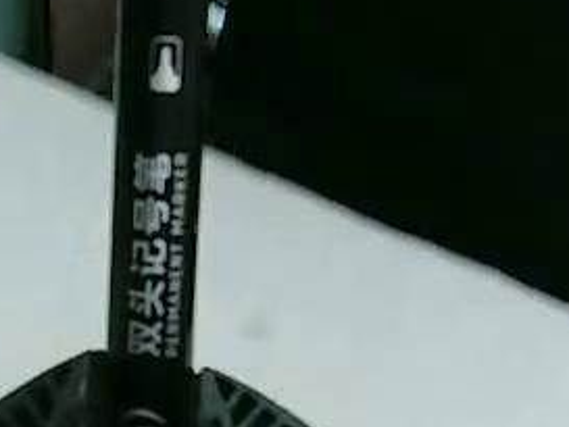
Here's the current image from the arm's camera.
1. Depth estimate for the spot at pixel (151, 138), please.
Approximately 12.6 centimeters
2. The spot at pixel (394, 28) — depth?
Approximately 67.4 centimeters
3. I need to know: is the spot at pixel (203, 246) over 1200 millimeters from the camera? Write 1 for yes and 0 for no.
0
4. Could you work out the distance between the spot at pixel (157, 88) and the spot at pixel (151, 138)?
Approximately 0.7 centimeters
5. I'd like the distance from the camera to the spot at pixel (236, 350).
Approximately 42.7 centimeters
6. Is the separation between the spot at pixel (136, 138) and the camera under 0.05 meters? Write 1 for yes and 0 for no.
0
